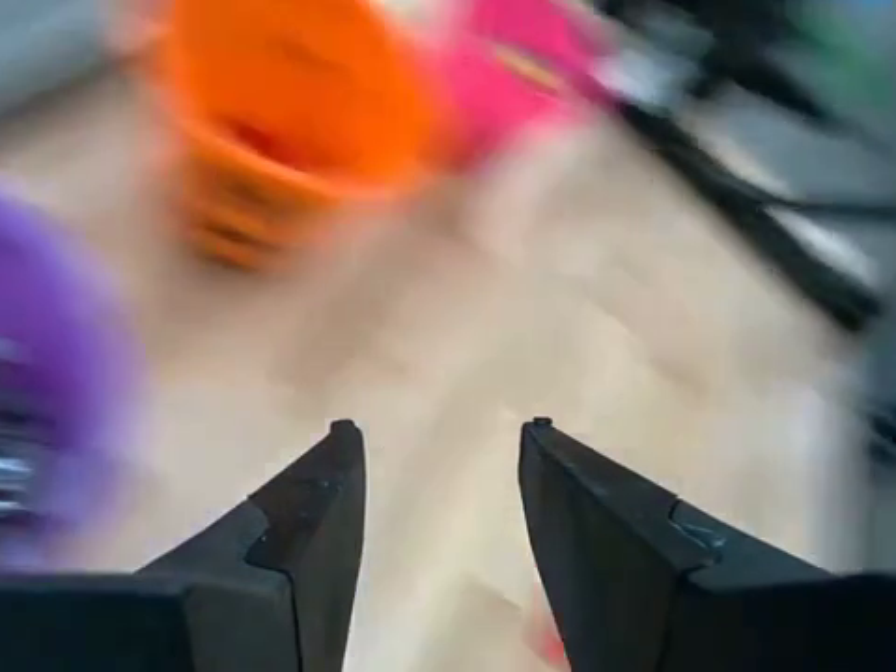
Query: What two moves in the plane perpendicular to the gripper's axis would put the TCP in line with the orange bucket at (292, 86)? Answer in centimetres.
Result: 7.7 cm to the left and 7.8 cm up
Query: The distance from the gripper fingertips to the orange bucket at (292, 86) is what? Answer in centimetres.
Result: 35.9 cm
